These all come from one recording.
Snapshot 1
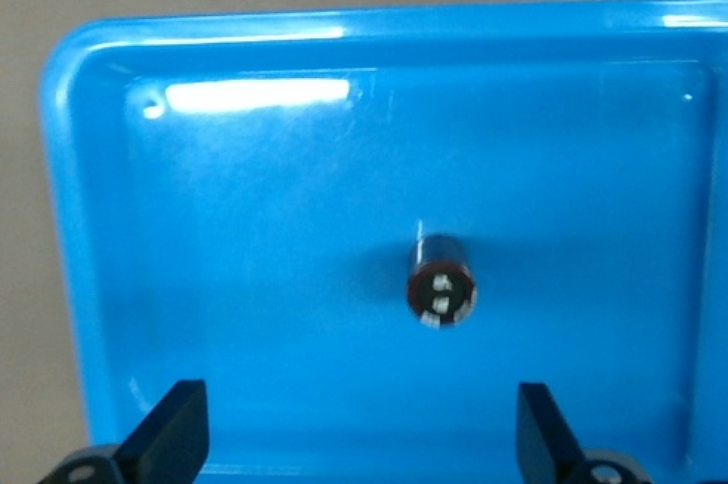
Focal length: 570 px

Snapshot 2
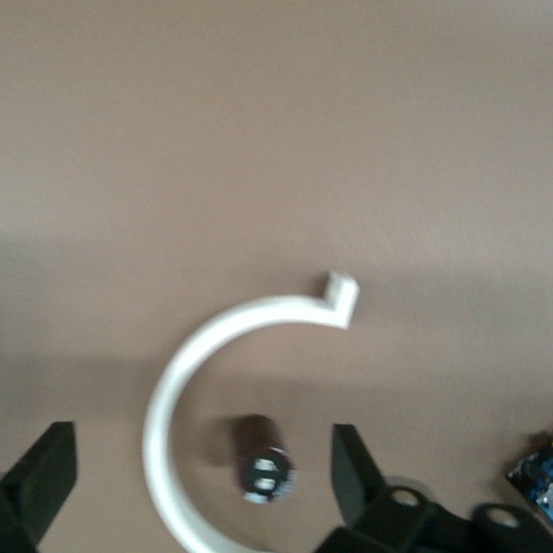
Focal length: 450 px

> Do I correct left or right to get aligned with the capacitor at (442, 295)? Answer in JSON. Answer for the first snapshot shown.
{"estimate": "right"}
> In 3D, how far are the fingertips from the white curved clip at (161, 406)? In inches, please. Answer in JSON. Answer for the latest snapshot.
{"estimate_in": 3.0}
